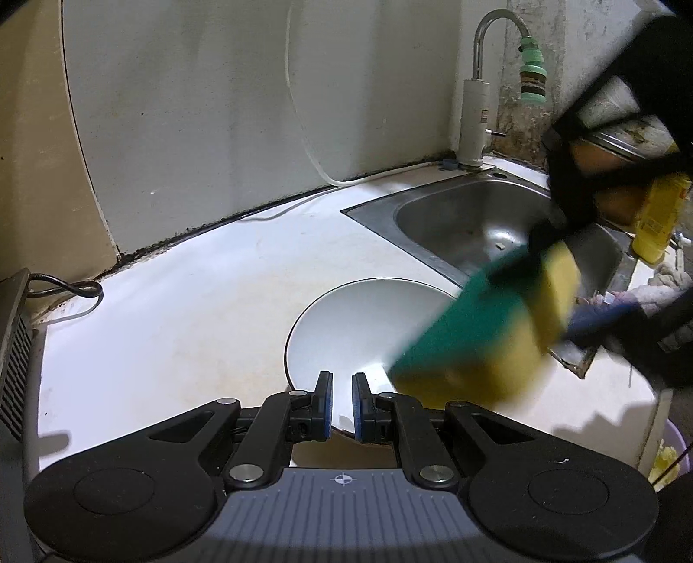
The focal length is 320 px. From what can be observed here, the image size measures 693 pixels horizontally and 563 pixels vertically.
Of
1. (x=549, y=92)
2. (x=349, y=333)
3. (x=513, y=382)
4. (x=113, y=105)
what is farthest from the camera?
(x=549, y=92)

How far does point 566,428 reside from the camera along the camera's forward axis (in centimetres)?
18.6

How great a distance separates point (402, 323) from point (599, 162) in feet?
0.499

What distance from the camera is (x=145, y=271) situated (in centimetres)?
34.0

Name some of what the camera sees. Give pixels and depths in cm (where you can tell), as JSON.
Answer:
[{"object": "cord", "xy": [75, 288]}, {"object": "curved faucet", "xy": [481, 91], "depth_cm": 46.2}, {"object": "white counter", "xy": [173, 329], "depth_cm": 27.2}, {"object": "steel sink", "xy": [490, 221], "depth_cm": 59.7}, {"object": "sponge", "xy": [490, 333]}, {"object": "yellow bottle", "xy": [658, 221]}]

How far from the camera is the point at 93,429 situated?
18.9 centimetres

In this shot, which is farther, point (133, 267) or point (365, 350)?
point (133, 267)

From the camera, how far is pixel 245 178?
0.398 m

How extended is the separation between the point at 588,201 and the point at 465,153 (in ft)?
1.848

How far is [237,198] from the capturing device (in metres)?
0.410

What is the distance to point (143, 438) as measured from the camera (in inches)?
2.60

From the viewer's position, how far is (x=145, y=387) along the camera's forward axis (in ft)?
0.734

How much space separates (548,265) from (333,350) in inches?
5.27

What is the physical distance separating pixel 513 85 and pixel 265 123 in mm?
591

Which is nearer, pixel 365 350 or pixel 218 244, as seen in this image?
pixel 365 350

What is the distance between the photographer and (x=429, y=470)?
0.061 meters

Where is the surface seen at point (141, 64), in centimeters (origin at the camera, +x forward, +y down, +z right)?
(22.7, -25.7, -21.7)

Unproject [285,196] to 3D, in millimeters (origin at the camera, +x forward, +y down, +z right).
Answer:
(452, -155, -83)
